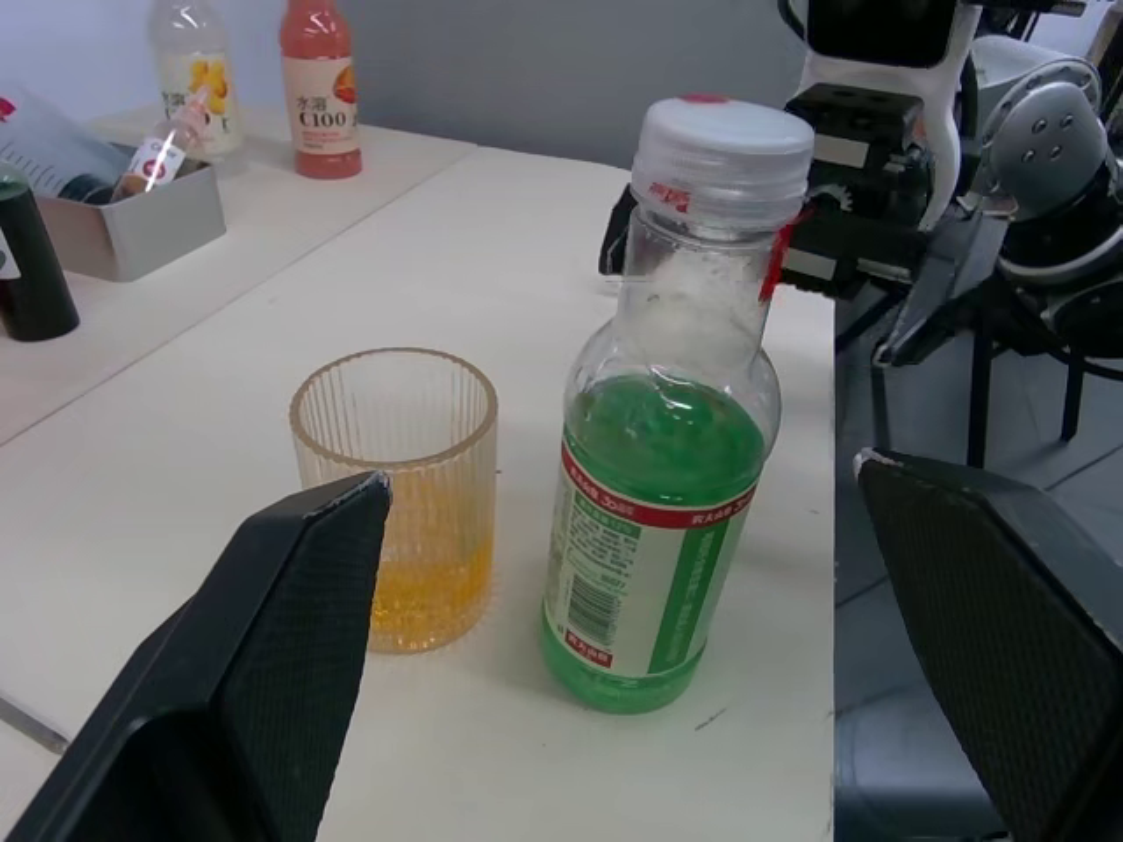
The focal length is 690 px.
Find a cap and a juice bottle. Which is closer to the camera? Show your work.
Cap: pixel (720, 158), depth: about 14.7 cm
Juice bottle: pixel (188, 35), depth: about 56.6 cm
Depths: 14.7 < 56.6
Closer: cap
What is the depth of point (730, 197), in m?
0.150
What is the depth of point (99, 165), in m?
0.492
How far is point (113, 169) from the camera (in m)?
0.499
